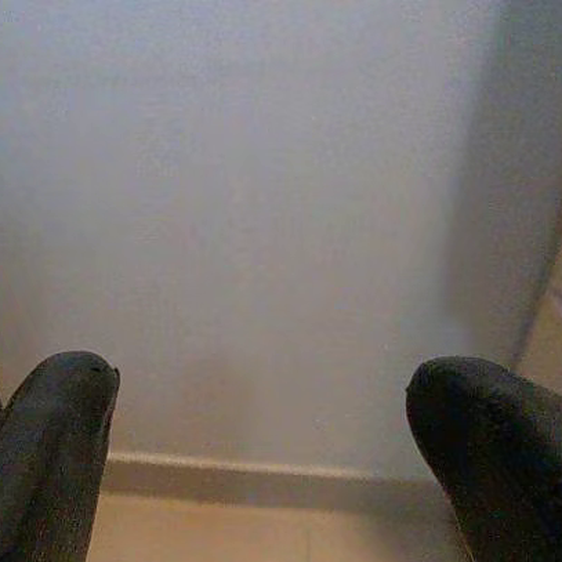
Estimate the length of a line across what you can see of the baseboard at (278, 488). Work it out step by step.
Physical size: about 6.4 cm
Edges: (277, 506), (280, 466)
Size in pixels = sqrt((280 - 277)^2 + (506 - 466)^2) = 40 px
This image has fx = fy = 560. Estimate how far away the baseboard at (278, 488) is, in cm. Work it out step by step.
Distance = focal length * physical size / size in pixels = 560 * 6.4 / 40 = 89.6 cm
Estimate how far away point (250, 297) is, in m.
0.738
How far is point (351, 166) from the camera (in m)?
0.625
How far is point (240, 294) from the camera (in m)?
0.738
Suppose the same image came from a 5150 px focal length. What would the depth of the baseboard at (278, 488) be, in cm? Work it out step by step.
Distance = focal length * physical size / size in pixels = 5150 * 6.4 / 40 = 824.0 cm
